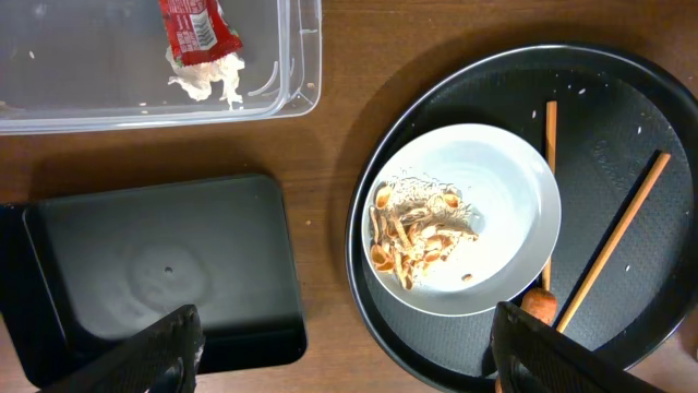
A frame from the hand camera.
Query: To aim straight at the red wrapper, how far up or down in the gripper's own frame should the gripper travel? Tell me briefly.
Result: 2.4 inches up in the tool frame.
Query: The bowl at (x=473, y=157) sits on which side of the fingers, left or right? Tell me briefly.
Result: Confirmed: right.
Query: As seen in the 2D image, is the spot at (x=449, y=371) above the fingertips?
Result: No.
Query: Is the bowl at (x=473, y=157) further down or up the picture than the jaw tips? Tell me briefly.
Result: The bowl at (x=473, y=157) is further up in the picture.
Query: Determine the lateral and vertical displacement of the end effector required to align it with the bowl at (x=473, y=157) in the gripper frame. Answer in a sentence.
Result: The gripper should go 4.5 inches right and 1.5 inches down.
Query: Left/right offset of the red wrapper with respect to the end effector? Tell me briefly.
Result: 4.4 inches left, roughly.
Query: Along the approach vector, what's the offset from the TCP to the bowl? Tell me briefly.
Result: Around 9.4 inches forward.
